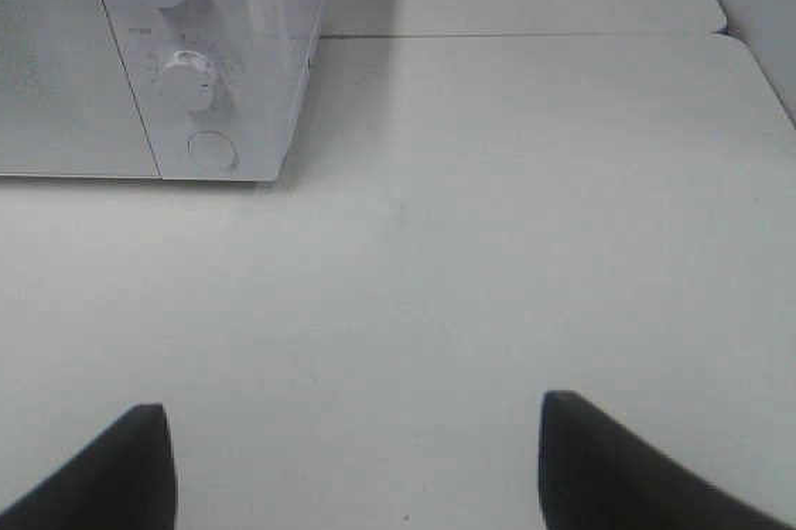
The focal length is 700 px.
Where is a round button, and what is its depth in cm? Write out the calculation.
Location: (212, 150)
Opposite edges: (190, 150), (235, 150)
Size in the image = 235 - 190 = 45 px
True size ≈ 3.4 cm
Depth = focal length × true size / size in the image = 700 × 3.4 / 45 = 52.9 cm
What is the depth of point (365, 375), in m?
0.431
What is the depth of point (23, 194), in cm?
55.3
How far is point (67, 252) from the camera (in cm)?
51.0
